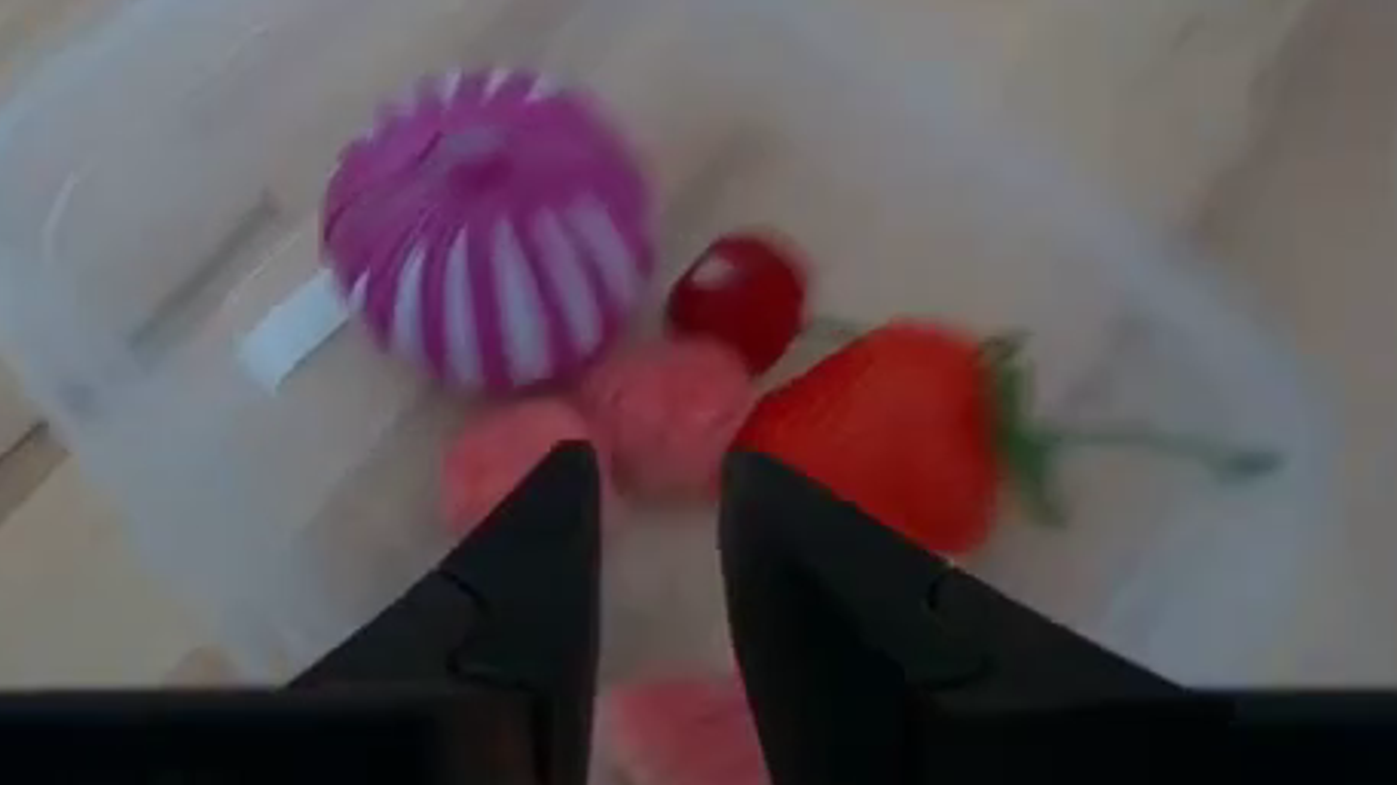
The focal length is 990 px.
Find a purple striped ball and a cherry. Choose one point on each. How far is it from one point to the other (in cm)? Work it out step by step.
Purple striped ball: at (493, 224), depth ≈ 14.8 cm
Cherry: at (738, 297), depth ≈ 16.5 cm
Gap in the image plane ≈ 4.1 cm
Depth gap = 16.5 - 14.8 = 1.7 cm
Distance = √(gap in the image plane² + depth gap²) = √(4.1² + 1.7²) = 4.4 cm
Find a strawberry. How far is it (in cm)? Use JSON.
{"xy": [897, 432], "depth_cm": 14.2}
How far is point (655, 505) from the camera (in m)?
0.163
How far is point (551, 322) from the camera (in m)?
0.153
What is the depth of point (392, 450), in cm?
18.2
